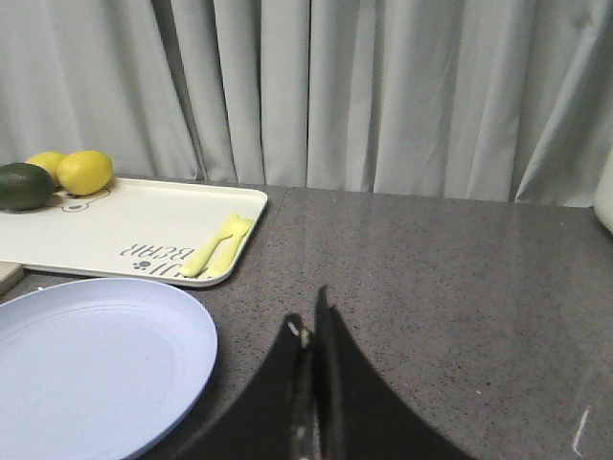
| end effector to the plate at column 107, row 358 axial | 25 centimeters |
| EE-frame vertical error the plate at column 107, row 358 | 19 centimeters down |
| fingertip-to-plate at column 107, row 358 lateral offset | 18 centimeters left |
